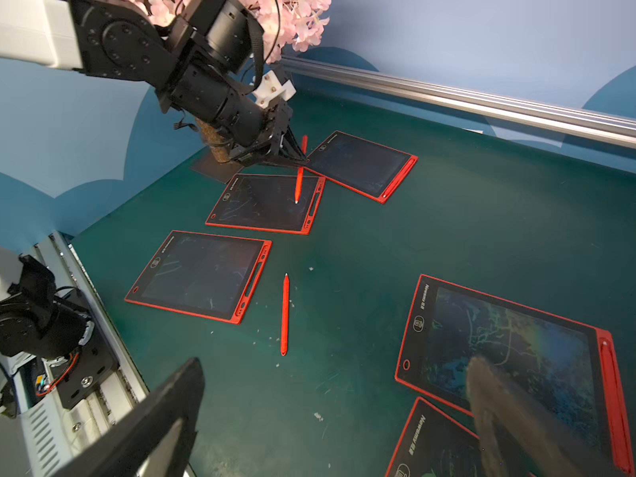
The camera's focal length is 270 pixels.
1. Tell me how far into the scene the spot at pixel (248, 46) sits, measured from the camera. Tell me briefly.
296 mm, roughly.
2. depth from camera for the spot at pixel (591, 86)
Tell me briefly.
The depth is 416 mm.
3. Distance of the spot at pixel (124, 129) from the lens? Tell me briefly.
The depth is 594 mm.
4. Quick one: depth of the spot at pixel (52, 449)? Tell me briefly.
I'd estimate 363 mm.
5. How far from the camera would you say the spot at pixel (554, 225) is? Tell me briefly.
Roughly 415 mm from the viewpoint.
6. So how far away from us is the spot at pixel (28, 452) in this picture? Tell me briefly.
I'd say 367 mm.
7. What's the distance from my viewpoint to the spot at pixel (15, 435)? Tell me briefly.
The depth is 384 mm.
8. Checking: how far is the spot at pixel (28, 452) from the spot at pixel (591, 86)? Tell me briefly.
Looks like 958 mm.
